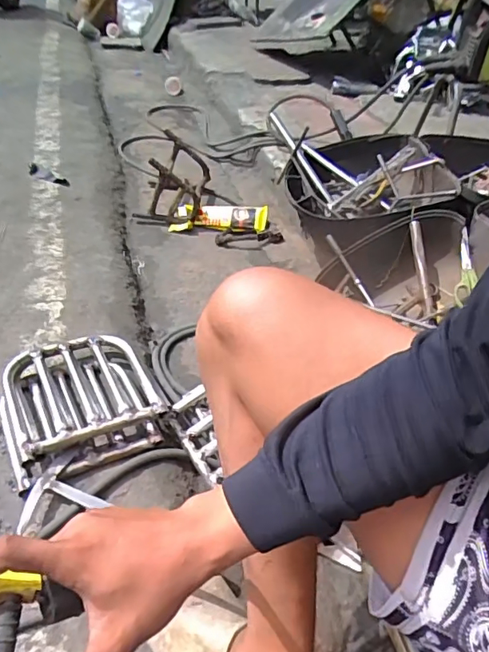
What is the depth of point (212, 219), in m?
1.55
